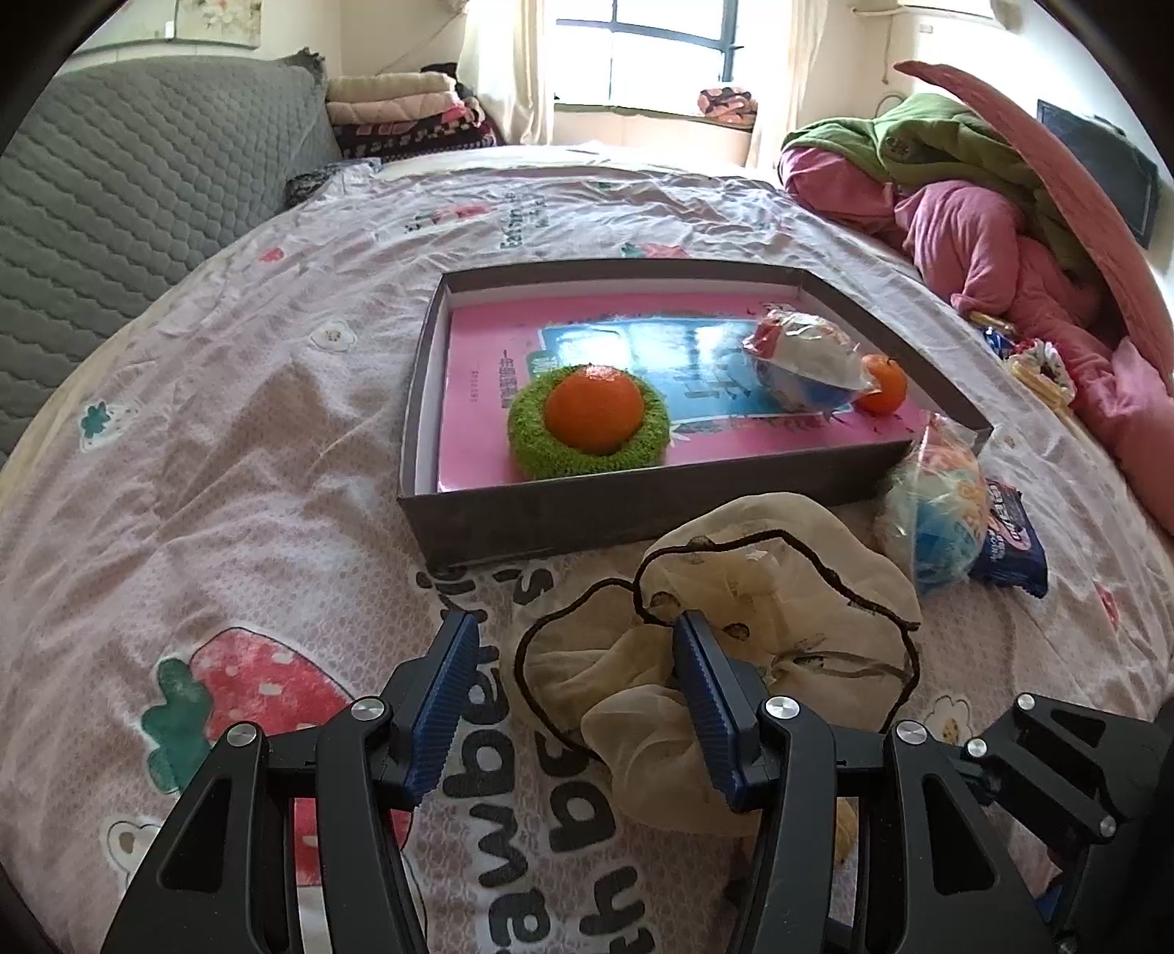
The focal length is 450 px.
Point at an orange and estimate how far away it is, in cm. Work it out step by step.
Location: (593, 412)
Opposite edges: (564, 379), (626, 441)
Size in pixels = √((626 − 564)² + (441 − 379)²) = 88 px
Physical size ≈ 3.4 cm
Depth = focal length × physical size ÷ size in pixels = 450 × 3.4 ÷ 88 = 17.4 cm
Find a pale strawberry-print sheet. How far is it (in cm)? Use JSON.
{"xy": [210, 558], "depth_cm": 14.5}
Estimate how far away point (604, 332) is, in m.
0.276
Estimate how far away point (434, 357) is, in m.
0.229
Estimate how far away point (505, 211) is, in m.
0.478
